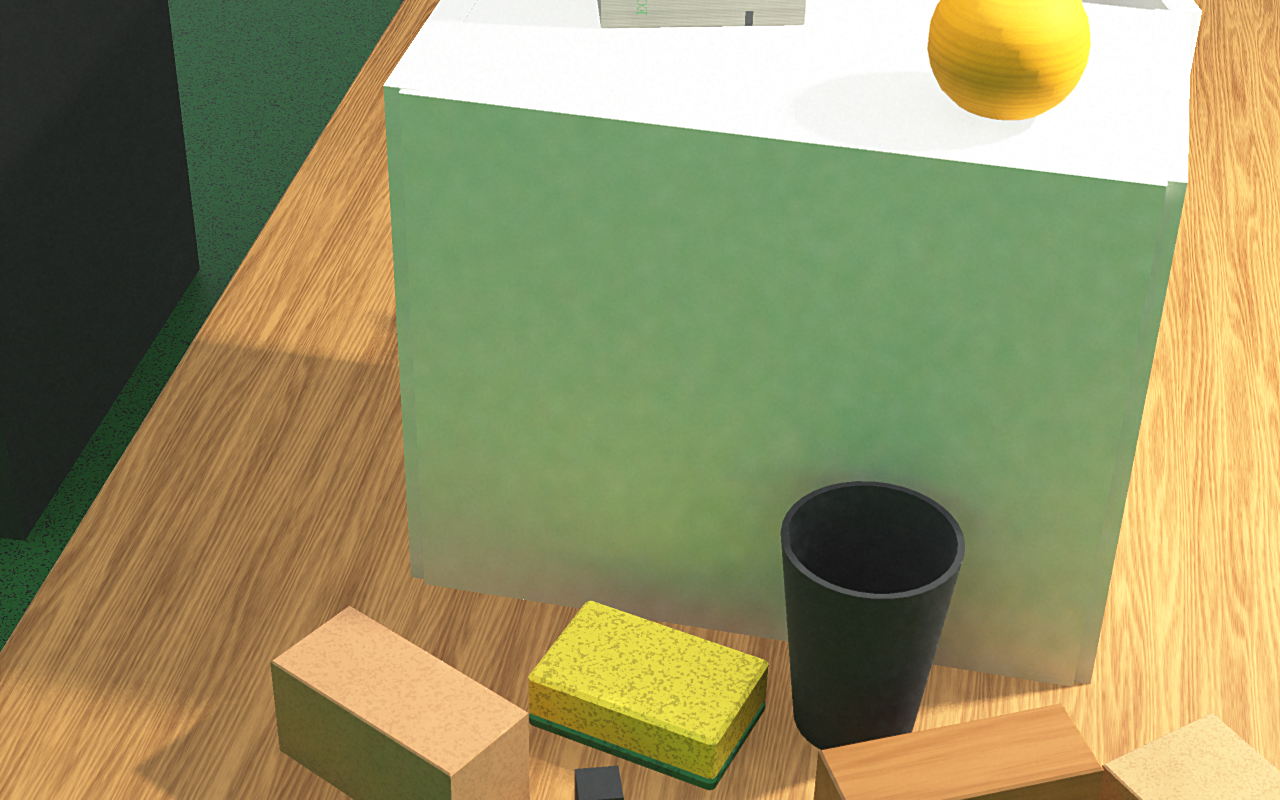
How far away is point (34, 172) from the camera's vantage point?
7.587ft

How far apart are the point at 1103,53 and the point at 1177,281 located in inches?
14.58

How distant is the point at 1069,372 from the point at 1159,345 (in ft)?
1.12

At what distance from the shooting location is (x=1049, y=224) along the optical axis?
2.775 ft

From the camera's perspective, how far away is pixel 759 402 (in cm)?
92.5

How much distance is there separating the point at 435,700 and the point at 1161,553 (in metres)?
0.38

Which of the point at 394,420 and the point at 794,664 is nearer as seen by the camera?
the point at 794,664

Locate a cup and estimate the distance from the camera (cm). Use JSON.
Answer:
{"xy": [861, 635], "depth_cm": 88.6}

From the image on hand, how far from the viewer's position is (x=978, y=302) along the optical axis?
0.87 meters

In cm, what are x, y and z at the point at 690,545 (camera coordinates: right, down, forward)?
(2.3, 6.6, 97.9)

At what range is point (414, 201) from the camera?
0.90 m

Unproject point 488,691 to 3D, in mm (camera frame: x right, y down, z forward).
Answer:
(-63, 120, 893)

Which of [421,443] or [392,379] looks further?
[392,379]

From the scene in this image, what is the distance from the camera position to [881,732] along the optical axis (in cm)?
92.9

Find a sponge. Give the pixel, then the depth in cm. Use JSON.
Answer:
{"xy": [648, 694], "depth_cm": 92.7}

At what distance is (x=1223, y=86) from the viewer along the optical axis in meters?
1.46

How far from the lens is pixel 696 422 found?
938 millimetres

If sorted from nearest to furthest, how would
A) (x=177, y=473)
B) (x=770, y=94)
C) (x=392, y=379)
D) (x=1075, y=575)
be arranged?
(x=770, y=94) < (x=1075, y=575) < (x=177, y=473) < (x=392, y=379)

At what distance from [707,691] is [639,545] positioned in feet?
0.28
